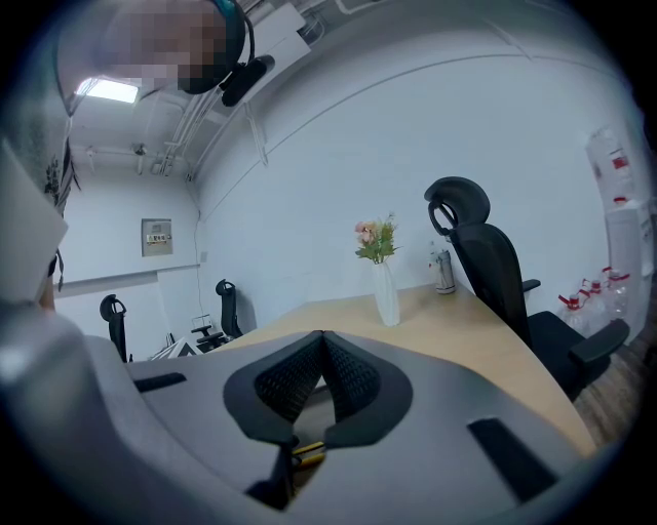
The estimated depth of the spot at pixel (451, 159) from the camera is 631 mm.
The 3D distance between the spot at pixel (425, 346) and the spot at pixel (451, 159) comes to 932 mm.
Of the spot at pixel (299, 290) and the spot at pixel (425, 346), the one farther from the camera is the spot at pixel (299, 290).
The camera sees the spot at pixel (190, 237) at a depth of 1920 mm.
